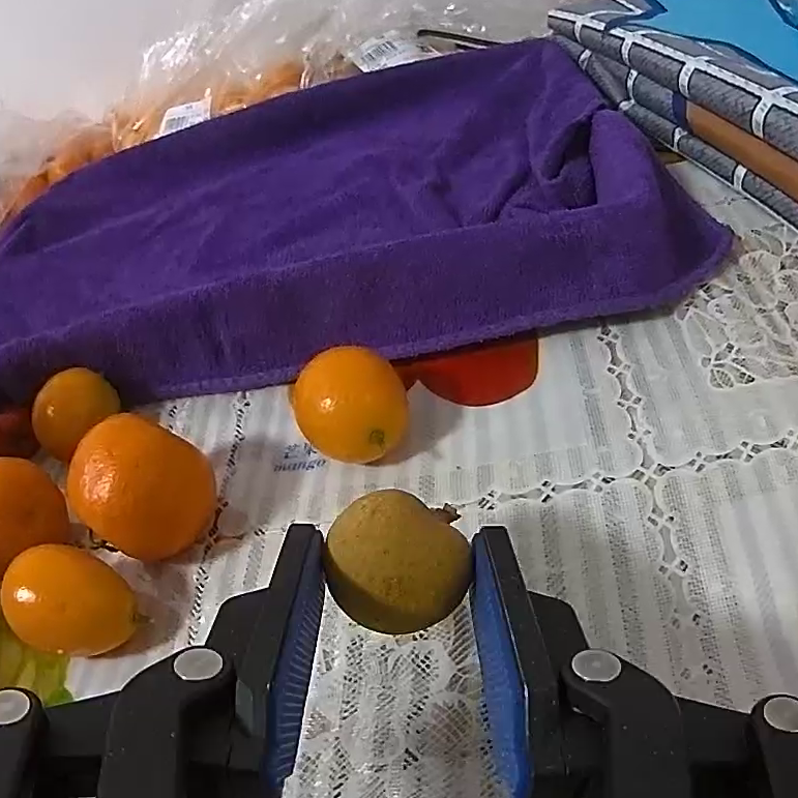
> Would it be incorrect to say the small brownish-yellow round fruit at (397,560) sits farther from the lens than the single orange at (350,404)?
yes
> A robot ignoring depth compares the image sizes of the small brownish-yellow round fruit at (397,560) and the single orange at (350,404). Would it overestimate or underestimate the true size of the small brownish-yellow round fruit at (397,560) relative to the single orange at (350,404)?
overestimate
